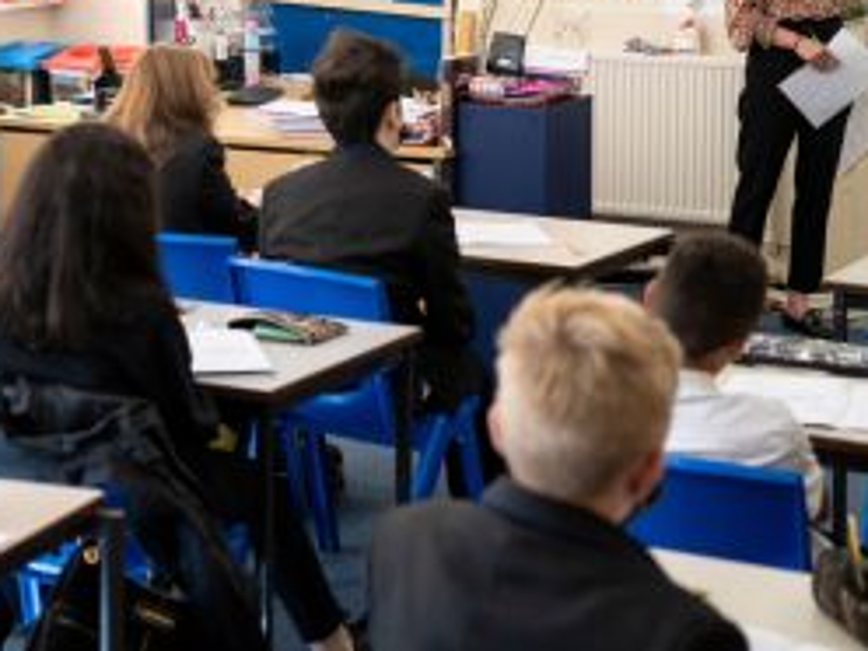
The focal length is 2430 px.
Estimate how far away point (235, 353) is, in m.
4.53
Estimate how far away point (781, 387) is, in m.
4.34
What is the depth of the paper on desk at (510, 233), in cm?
601.2
